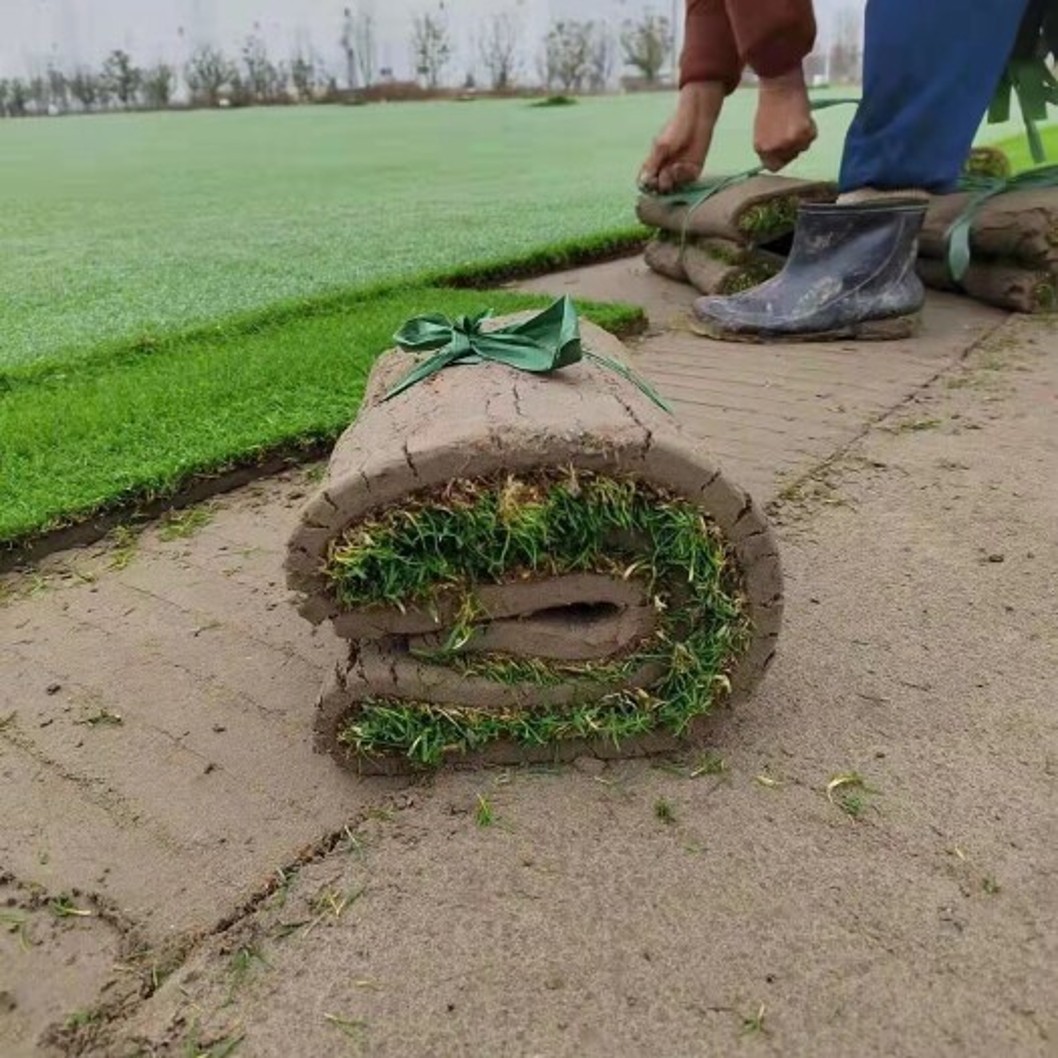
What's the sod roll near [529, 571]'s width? 0.28 m
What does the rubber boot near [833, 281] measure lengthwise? 0.26 m
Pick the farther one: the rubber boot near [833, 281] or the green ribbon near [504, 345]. The rubber boot
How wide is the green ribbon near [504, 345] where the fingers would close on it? 0.03 m
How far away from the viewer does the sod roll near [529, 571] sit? 1.13 m
